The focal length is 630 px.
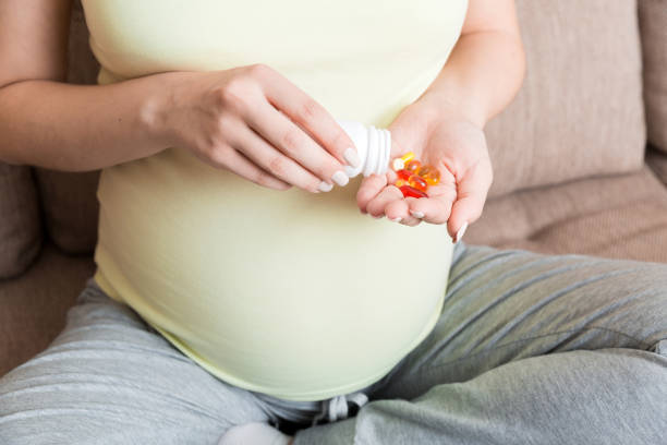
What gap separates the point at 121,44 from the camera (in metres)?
0.61

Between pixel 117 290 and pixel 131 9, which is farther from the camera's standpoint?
pixel 117 290

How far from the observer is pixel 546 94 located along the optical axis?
1.23 metres

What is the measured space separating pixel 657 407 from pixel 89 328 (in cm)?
62

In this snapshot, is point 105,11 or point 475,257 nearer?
point 105,11

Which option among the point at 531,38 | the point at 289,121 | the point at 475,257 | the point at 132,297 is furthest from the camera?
the point at 531,38

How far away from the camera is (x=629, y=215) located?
4.19ft

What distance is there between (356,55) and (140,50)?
8.5 inches

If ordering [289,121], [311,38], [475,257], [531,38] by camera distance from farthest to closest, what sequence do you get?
1. [531,38]
2. [475,257]
3. [311,38]
4. [289,121]

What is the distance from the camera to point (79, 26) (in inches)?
37.4

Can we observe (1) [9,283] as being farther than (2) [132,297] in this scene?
Yes

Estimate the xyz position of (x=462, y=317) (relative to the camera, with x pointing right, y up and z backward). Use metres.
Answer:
(0.17, -0.13, -0.83)

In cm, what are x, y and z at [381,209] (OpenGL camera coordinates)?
(4, 1, -56)

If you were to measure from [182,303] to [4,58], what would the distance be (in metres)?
0.33

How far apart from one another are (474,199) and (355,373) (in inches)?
11.4

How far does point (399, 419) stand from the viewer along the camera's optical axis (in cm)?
70

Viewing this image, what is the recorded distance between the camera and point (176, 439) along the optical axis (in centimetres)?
69

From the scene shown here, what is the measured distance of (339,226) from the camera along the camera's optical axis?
26.3 inches

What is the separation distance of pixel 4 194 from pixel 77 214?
0.38ft

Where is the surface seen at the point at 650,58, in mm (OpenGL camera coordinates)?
(680, 352, -1353)

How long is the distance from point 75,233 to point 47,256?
0.28 feet

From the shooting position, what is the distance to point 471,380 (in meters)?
0.71

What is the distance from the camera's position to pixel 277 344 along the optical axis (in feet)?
2.31
